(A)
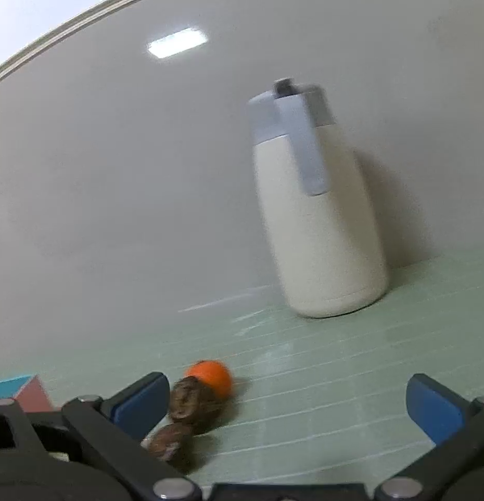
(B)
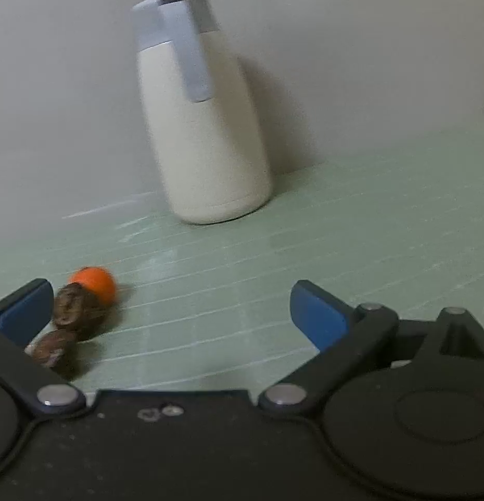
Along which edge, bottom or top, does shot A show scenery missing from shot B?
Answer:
Top.
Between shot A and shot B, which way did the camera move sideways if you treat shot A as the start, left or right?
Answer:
Right.
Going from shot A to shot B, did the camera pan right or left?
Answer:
Right.
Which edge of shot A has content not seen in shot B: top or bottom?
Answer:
Top.
